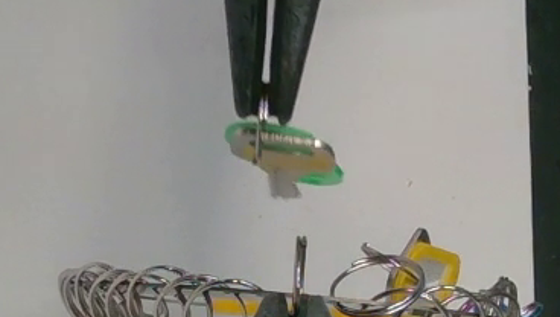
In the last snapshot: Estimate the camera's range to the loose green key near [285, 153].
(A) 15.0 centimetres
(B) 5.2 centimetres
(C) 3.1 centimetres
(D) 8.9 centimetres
A
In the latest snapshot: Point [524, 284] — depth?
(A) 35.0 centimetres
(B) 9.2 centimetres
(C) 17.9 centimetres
A
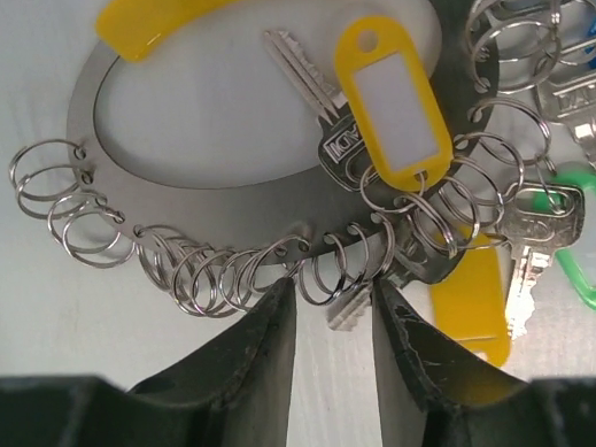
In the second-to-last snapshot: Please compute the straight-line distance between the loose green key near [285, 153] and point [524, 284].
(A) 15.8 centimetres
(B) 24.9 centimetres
B
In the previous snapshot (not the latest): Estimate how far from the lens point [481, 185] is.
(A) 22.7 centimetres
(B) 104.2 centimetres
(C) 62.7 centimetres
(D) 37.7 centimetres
D
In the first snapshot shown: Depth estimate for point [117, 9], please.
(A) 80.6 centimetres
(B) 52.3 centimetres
B
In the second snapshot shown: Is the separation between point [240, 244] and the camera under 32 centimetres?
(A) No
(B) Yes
B
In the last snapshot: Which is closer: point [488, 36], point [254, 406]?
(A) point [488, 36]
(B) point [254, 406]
B
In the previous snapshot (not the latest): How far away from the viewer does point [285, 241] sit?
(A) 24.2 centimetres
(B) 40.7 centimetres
B
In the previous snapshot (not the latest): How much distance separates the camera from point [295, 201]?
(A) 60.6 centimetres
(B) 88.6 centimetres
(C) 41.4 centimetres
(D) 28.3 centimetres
C
